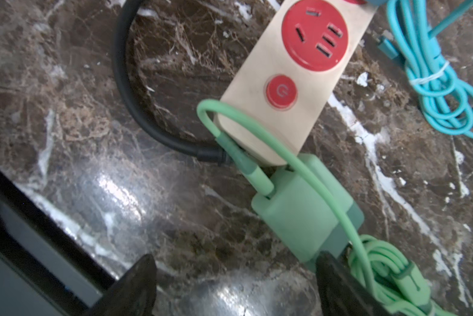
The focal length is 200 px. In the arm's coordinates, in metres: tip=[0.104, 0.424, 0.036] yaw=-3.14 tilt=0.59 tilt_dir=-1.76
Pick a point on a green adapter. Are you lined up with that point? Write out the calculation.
Green adapter: pixel (296, 212)
Spot straight below the gripper: (231, 244)
Offset right in the picture ≈ 0.028 m
Offset up in the picture ≈ 0.022 m
Picture right, in the arm's axes = (cos(yaw), sin(yaw)) = (cos(-3.14), sin(-3.14)) = (-1.000, -0.002)
Picture up, in the arm's axes = (-sin(yaw), cos(yaw)) = (0.002, -1.000)
Move = offset right * picture right + offset up * picture up = 0.028 * (-1.000, -0.002) + 0.022 * (0.002, -1.000) = (-0.028, -0.022) m
Target = tip + move = (0.104, 0.424) + (-0.028, -0.022) = (0.076, 0.402) m
Length of the move = sqrt((-0.028)^2 + (-0.022)^2) = 0.036 m
Lined up (within 0.02 m)? 0.036 >= 0.02, so no
